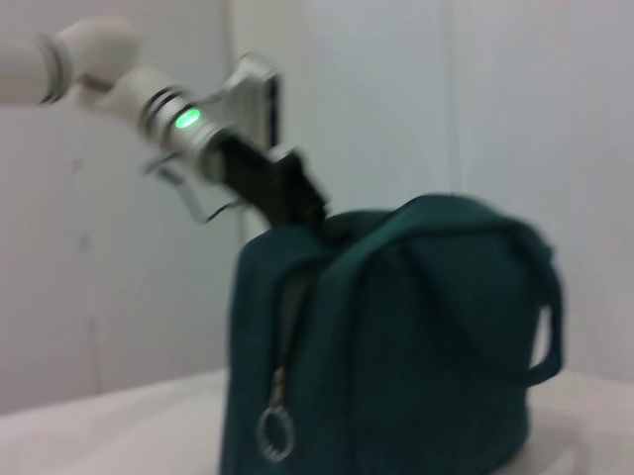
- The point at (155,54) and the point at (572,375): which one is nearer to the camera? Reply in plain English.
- Of the two, the point at (155,54) and the point at (572,375), the one nearest the camera is the point at (572,375).
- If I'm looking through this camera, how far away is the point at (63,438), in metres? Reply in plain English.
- The distance between the lens and the point at (63,438) is 0.59 m.
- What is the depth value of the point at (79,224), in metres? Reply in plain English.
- In this image, the depth of the point at (79,224) is roughly 1.28 m.
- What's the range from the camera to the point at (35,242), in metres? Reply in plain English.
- Along the camera's viewing axis, the point at (35,242) is 1.26 m out.
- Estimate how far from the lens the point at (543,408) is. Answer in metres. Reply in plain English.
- The point at (543,408) is at a depth of 0.55 m.
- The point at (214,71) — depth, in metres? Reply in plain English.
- The distance from the camera to the point at (214,71) is 1.32 m.
